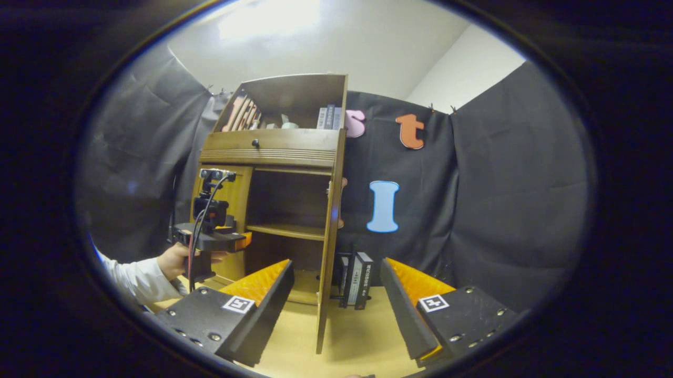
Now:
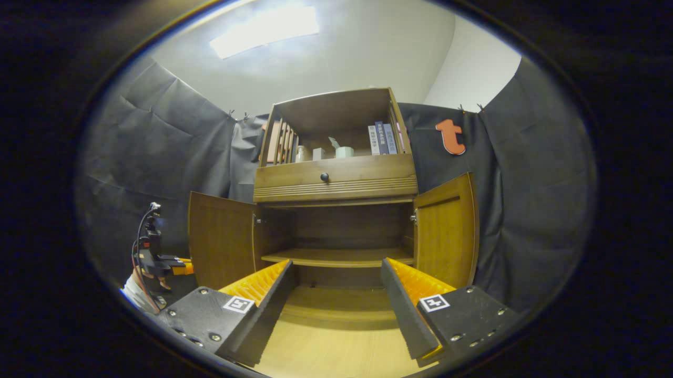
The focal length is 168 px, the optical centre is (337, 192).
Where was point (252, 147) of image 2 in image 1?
[217, 119]
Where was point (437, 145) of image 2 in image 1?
[392, 137]
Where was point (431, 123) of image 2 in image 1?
[393, 115]
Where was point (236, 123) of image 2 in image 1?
[212, 96]
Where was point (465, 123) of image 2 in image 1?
[430, 121]
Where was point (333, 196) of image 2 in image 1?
[259, 160]
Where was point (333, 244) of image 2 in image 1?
[269, 217]
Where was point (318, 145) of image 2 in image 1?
[273, 121]
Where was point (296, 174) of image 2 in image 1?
[236, 139]
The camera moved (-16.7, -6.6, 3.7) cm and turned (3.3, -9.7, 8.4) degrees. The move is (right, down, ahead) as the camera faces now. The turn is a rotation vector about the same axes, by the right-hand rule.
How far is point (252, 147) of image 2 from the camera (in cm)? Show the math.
Same point in image 1: (217, 119)
Lens distortion: too large to triangulate
Depth: about 90.2 cm
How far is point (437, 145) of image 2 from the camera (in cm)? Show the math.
Same point in image 1: (392, 137)
Lens distortion: too large to triangulate
Depth: about 84.0 cm
